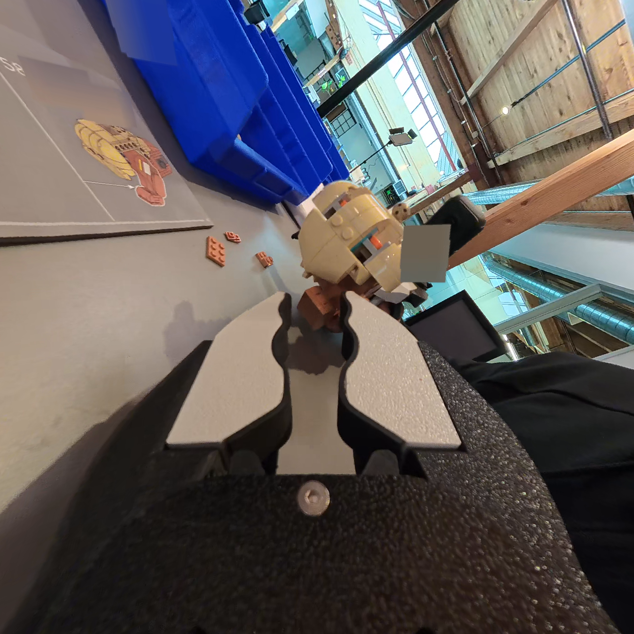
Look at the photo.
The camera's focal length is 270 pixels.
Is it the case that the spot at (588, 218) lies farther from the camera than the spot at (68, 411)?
yes
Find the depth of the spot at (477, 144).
around 4.767 metres
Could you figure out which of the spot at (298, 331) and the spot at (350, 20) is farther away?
the spot at (350, 20)
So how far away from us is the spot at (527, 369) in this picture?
around 0.336 metres
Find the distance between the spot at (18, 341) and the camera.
around 0.095 metres
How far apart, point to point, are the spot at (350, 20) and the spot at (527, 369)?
around 6.824 metres
